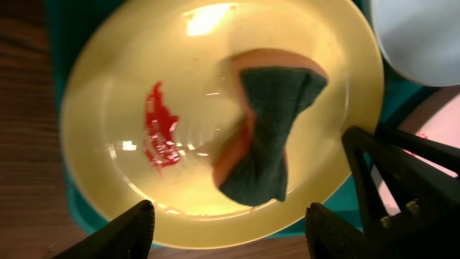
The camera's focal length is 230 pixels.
**Question:** Which of the two, the turquoise tray @ (x=75, y=15) or the yellow-green plate @ (x=168, y=42), is closer to the fingers of the gripper?
**Answer:** It would be the yellow-green plate.

